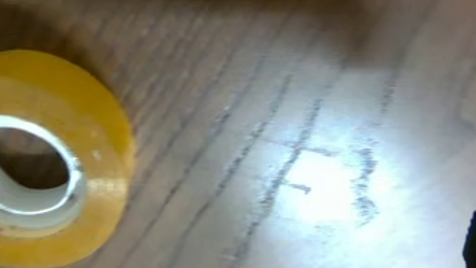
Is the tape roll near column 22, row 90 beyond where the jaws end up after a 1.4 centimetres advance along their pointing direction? yes
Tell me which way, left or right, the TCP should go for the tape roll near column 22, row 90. left
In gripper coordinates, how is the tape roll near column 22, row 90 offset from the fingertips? left by 4.1 centimetres, up by 2.4 centimetres, forward by 2.5 centimetres
